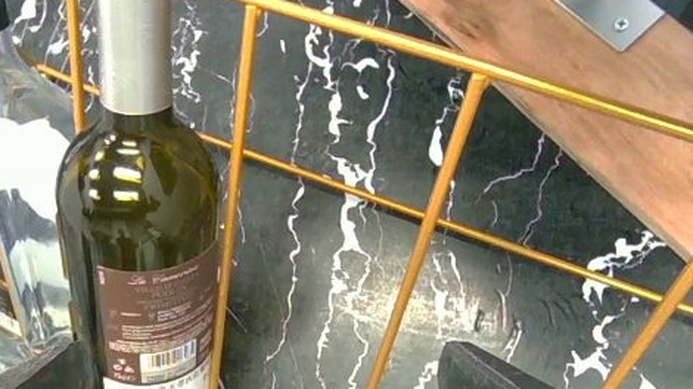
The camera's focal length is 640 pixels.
Does the bottle @ (140, 179) lie on the left-hand or right-hand side of the gripper?
[1] right [2] left
Answer:
[2]
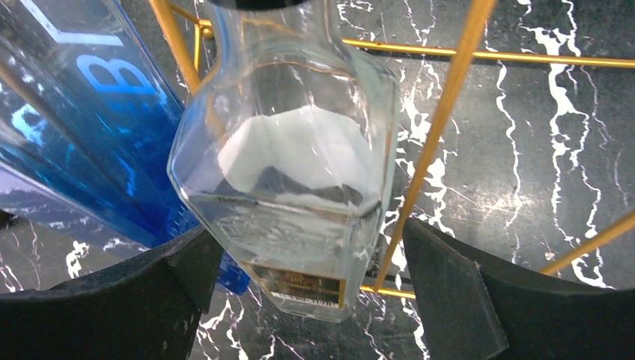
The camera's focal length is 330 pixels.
Does the blue bottle @ (87, 54) lie on the left-hand or right-hand side of the gripper?
[1] right [2] left
Answer:
[2]
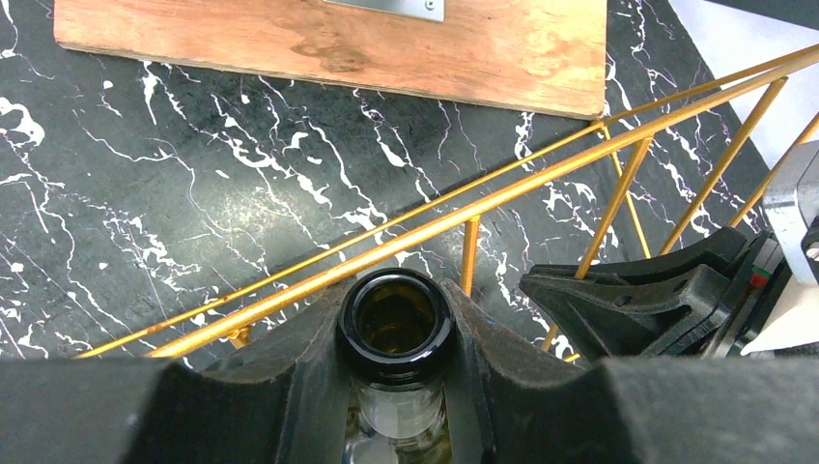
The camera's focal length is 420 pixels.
Does the brown wooden board @ (513, 52) lie on the left-hand or right-hand side of the gripper?
[1] left [2] right
Answer:
[2]
